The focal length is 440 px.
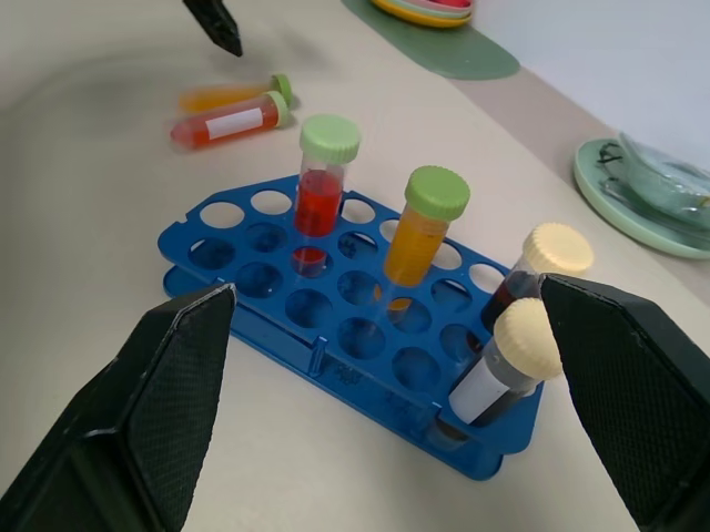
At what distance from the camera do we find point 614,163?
1.681 ft

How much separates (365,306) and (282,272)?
5.4cm

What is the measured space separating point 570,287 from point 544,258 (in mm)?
141

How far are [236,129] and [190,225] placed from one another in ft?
0.530

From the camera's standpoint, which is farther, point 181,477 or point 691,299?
point 691,299

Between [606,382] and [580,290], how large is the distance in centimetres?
1.8

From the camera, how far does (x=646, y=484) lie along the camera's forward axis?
6.7cm

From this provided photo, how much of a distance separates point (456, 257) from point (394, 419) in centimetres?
13.2

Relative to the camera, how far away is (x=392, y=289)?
27.7cm

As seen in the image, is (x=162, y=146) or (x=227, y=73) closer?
(x=162, y=146)

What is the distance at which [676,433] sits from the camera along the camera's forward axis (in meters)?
0.061

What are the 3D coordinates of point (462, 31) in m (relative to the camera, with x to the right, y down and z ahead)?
(0.192, -0.397, 0.735)

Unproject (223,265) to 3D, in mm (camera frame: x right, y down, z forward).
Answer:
(-77, -1, 270)

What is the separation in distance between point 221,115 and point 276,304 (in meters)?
0.224

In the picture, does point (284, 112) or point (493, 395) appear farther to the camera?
point (284, 112)

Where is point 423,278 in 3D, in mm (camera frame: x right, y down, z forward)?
(47, 8, 278)

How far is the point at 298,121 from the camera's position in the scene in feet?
1.497

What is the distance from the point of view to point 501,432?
226mm

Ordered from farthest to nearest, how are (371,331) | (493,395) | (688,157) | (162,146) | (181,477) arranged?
(688,157) → (162,146) → (371,331) → (493,395) → (181,477)

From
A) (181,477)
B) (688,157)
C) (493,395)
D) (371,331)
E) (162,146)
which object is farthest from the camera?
(688,157)

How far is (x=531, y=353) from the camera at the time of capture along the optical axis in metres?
0.172

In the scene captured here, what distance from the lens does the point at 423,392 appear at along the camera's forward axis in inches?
9.18

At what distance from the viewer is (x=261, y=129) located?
1.393ft
